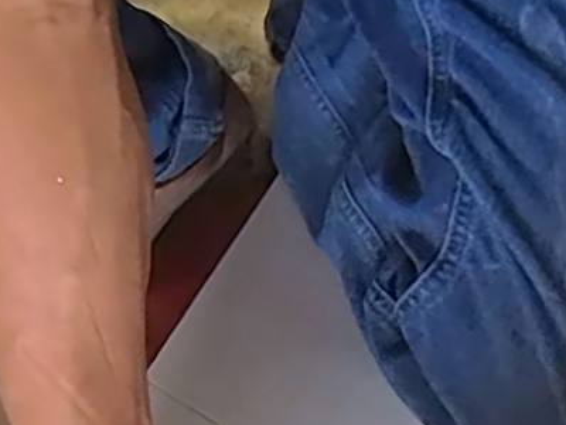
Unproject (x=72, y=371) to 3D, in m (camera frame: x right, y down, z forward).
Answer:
(-0.073, 0.056, 0.288)

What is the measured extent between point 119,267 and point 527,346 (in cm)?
15.5

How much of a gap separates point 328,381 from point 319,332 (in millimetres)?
43

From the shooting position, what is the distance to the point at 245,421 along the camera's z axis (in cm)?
73.6

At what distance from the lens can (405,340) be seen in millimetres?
381

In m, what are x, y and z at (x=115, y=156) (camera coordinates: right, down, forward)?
(-0.059, -0.020, 0.297)

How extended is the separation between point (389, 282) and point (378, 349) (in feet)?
0.103

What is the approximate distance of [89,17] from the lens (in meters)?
0.289

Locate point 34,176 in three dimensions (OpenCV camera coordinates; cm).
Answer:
(-8.4, -1.3, 28.0)

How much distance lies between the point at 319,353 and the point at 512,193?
1.385ft

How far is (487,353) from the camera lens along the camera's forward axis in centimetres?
34.5

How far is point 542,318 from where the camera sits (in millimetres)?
335

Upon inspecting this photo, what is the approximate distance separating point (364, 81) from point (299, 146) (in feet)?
0.169

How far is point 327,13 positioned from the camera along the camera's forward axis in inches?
21.16

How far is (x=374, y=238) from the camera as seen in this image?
42.7 centimetres

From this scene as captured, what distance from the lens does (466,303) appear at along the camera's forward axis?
0.353 metres

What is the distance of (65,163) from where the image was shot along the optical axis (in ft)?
0.929
